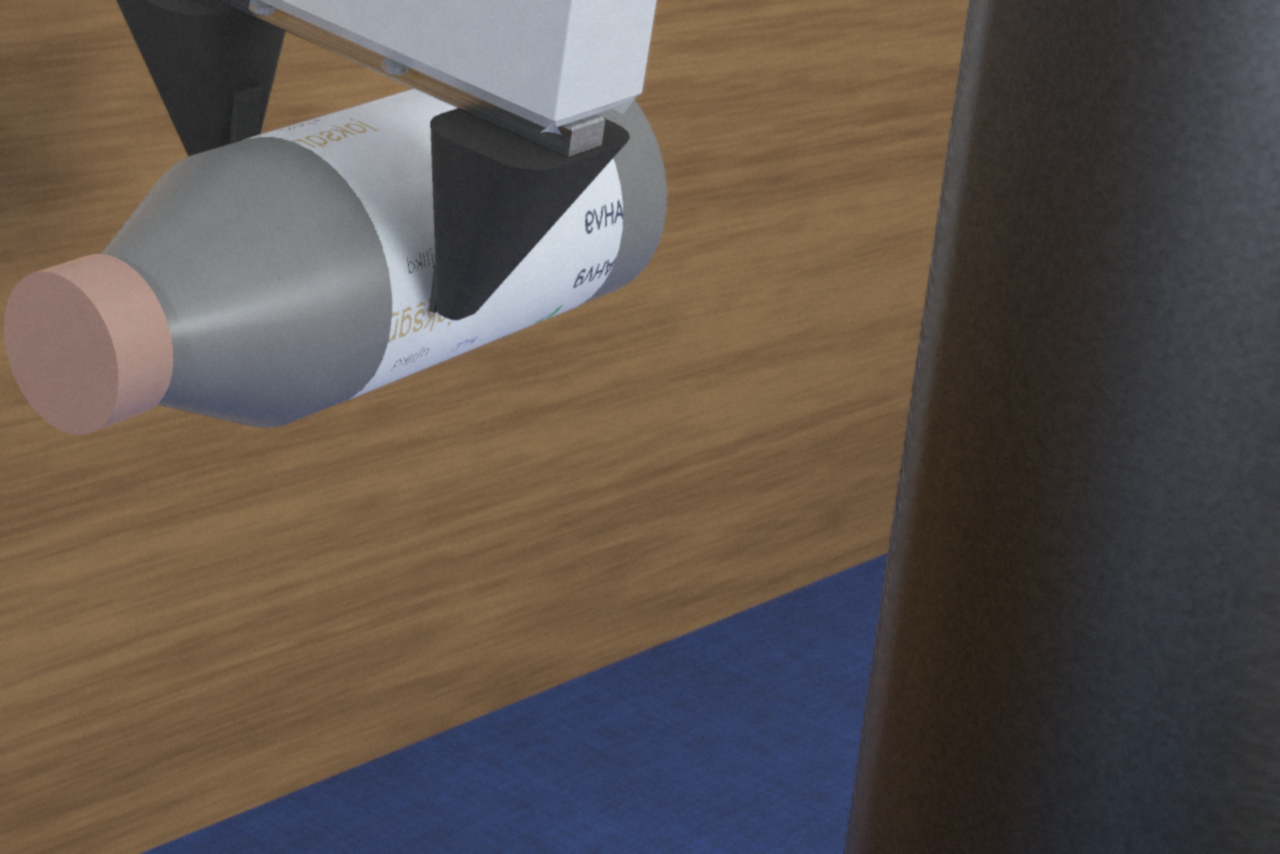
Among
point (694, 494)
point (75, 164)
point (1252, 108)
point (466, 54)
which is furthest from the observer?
point (694, 494)

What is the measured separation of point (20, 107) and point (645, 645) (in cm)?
38.5

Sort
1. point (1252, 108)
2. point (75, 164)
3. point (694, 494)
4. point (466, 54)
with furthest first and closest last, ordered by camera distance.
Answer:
point (694, 494) → point (75, 164) → point (466, 54) → point (1252, 108)

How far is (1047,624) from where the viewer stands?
22.8 cm

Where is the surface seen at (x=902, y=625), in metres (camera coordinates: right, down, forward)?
(0.023, 0.017, 0.246)

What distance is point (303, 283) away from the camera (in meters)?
0.517

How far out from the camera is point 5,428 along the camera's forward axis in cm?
71.2

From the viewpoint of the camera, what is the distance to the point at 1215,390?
21.7 cm

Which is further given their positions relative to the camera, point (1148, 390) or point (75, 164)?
point (75, 164)

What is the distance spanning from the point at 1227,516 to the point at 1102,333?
1.7cm

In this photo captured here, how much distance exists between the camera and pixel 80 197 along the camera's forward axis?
705mm

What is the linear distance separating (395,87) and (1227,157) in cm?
58.8

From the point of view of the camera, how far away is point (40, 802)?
0.771 m

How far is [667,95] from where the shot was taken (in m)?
0.893

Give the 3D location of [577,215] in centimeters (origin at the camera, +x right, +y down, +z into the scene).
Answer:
(-1.3, -4.2, 57.2)

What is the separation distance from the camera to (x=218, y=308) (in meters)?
0.511

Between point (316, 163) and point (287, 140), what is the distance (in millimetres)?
10

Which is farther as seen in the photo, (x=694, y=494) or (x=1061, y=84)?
(x=694, y=494)

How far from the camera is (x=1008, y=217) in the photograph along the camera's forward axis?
0.232 metres

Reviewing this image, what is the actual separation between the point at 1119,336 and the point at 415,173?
1.092ft

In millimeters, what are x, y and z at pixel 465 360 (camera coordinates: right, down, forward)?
(-52, -20, 856)

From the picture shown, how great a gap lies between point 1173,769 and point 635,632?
771 millimetres

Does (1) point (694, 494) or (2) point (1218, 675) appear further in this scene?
(1) point (694, 494)
